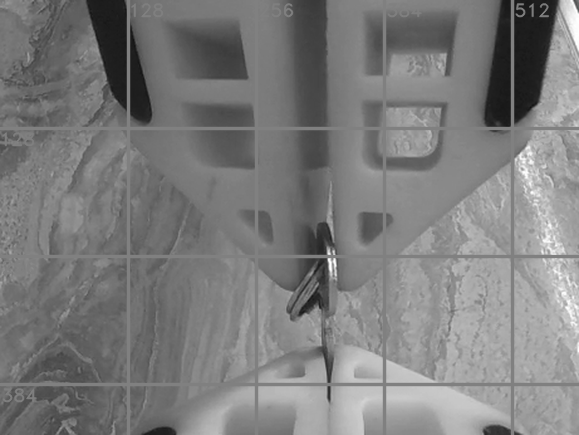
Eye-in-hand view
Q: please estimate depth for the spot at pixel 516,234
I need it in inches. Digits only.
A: 9.0
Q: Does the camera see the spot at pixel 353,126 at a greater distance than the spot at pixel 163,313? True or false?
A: false
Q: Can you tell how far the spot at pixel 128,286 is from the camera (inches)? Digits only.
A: 10.2
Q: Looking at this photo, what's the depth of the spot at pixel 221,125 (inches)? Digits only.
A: 2.9
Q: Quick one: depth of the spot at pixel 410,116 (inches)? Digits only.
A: 10.2
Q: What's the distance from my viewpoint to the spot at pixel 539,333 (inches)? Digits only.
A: 8.4
